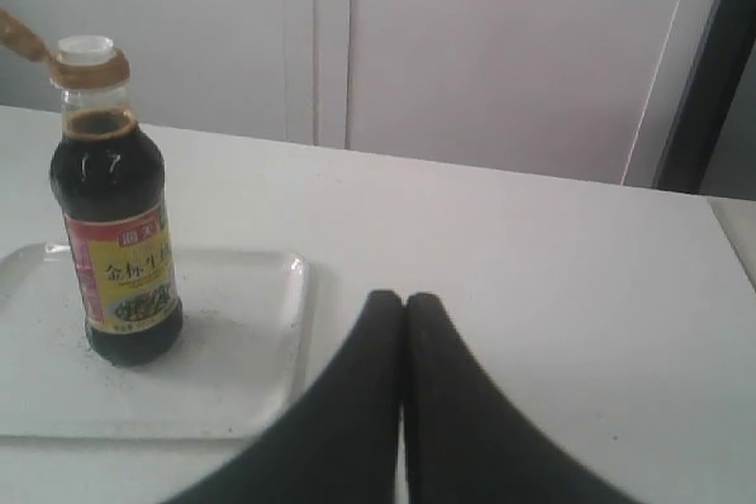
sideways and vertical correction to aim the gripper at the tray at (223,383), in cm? Move 12.6 centimetres left and 22.8 centimetres down.
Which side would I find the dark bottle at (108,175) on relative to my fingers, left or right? The answer is left.
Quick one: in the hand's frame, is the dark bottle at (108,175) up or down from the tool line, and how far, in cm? The gripper should go 6.3 centimetres down.
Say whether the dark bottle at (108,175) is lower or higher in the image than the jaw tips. The dark bottle at (108,175) is higher in the image.
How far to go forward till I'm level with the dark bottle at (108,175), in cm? 25.7 centimetres from the fingertips.
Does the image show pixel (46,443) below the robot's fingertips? Yes.
